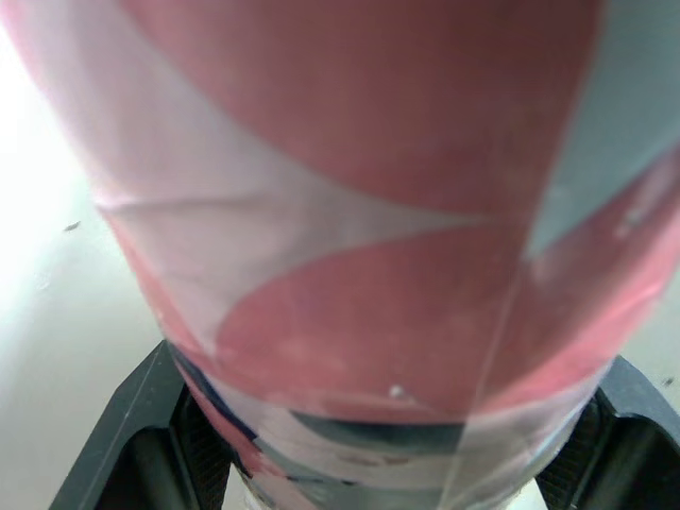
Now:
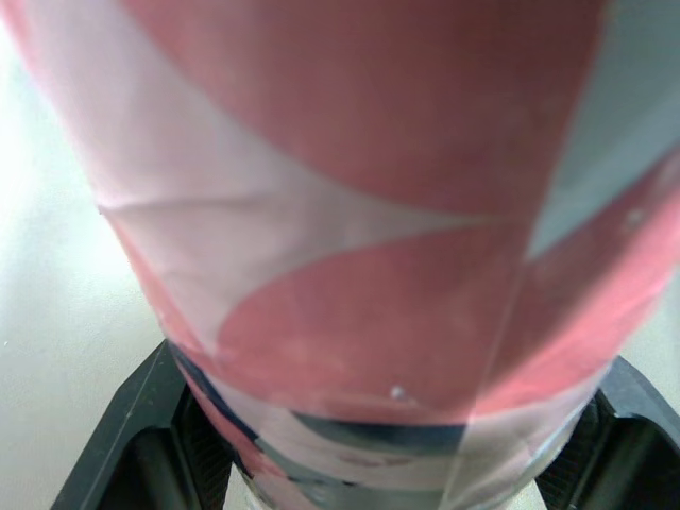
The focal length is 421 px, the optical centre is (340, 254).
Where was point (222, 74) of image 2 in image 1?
moved
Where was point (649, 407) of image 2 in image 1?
on the gripper
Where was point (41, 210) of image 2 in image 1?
hidden
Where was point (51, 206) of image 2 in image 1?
hidden
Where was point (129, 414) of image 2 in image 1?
on the gripper
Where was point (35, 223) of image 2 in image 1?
hidden
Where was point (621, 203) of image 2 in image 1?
on the gripper
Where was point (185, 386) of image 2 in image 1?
on the gripper
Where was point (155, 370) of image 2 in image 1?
on the gripper
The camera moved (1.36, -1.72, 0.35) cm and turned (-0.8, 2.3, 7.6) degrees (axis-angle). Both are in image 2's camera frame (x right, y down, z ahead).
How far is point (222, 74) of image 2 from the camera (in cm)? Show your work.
Same point in image 1: it moved, so can't triangulate
Depth by eye ~ 4.8 cm
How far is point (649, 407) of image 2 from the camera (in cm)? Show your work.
Same point in image 1: it moves with the camera, so can't triangulate
Depth by eye ~ 6.1 cm
